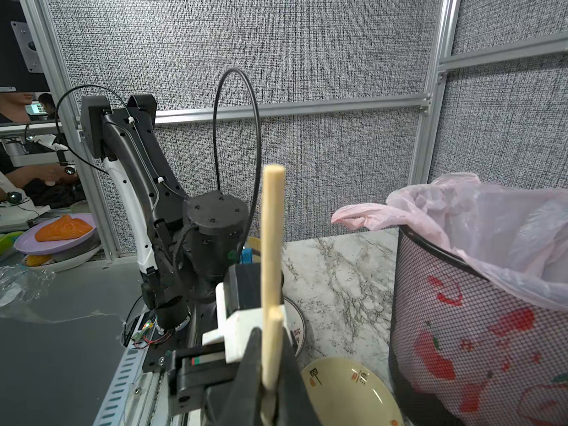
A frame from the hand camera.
At what distance from the camera does the surface at [295, 267] appear, in inches?
Answer:
It's 26.8 in away.
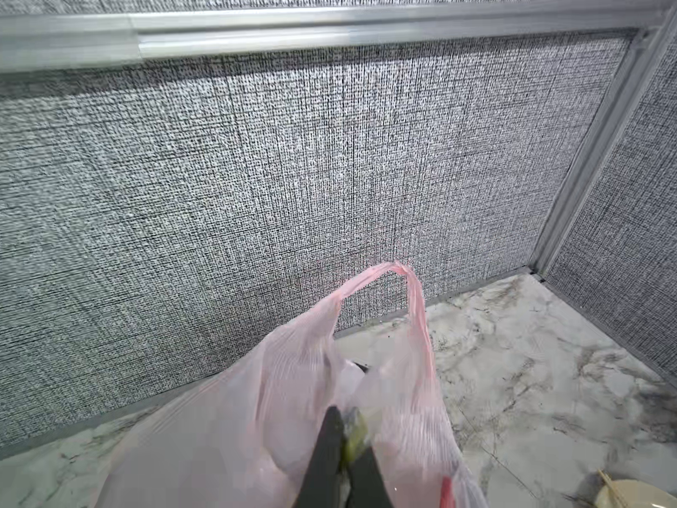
At what distance from the camera does the surface at [116, 243] appear, in inches?
Answer:
It's 14.4 in away.
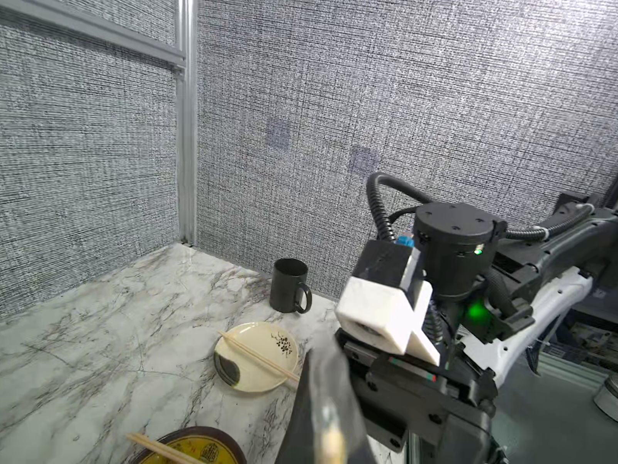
At what distance from the camera does the surface at [213, 141] appear, in inches?
Answer:
It's 29.3 in away.
